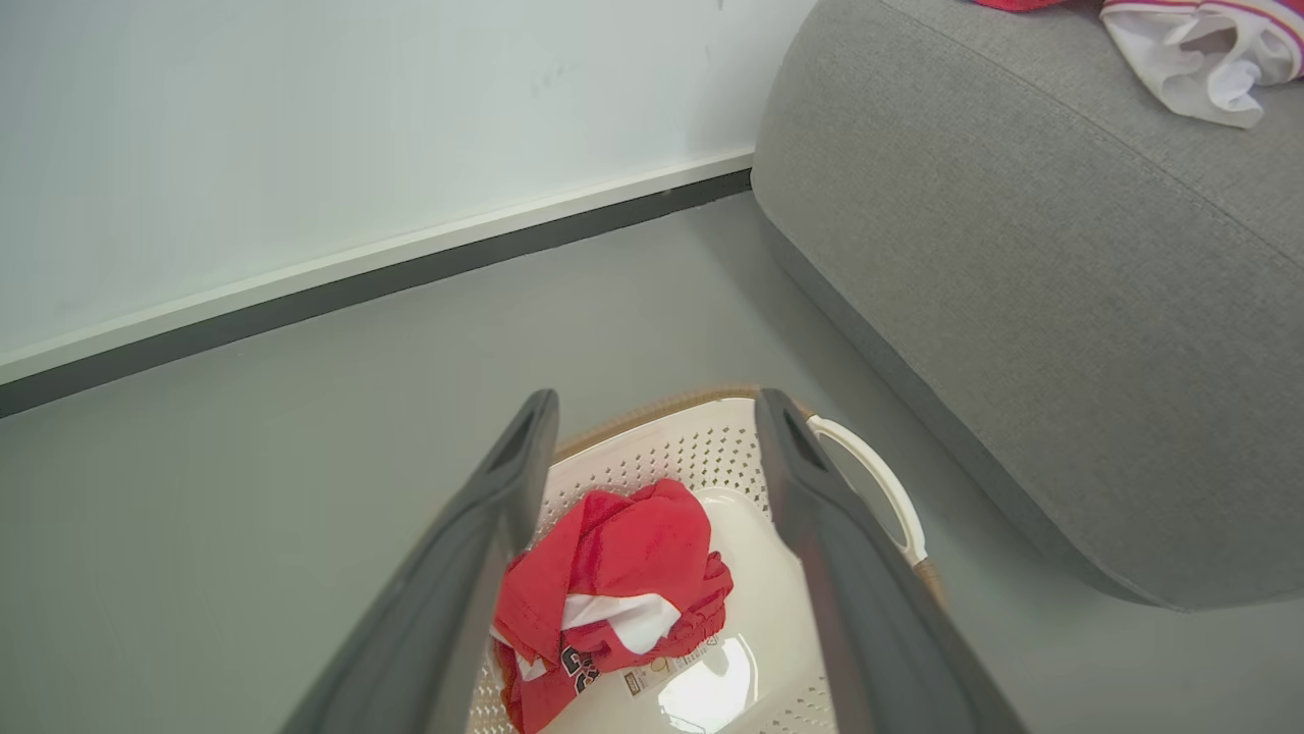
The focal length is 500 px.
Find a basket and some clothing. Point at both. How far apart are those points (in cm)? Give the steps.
Basket: pixel (712, 449), depth ≈ 41.8 cm
Clothing: pixel (610, 570), depth ≈ 36.0 cm
Difference across the image ≈ 11.5 cm
Depth difference = 41.8 - 36.0 = 5.8 cm
Distance = √(difference across the image² + depth difference²) = √(11.5² + 5.8²) = 12.9 cm
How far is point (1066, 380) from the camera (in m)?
0.327
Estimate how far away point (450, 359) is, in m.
0.540
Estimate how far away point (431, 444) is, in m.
0.485
